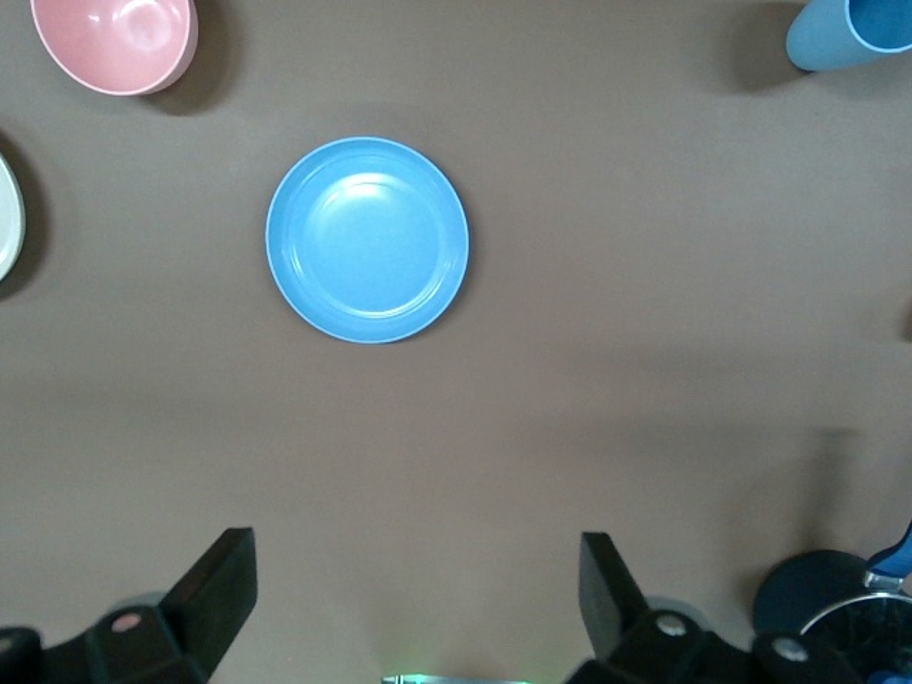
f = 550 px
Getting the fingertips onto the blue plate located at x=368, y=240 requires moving 77 millimeters left, 118 millimeters up and 406 millimeters forward.
